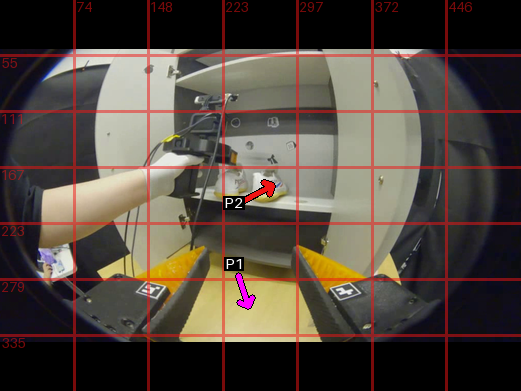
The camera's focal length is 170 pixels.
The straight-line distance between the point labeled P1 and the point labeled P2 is 389 millimetres.
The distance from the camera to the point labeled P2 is 384 millimetres.
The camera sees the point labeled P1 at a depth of 367 millimetres.
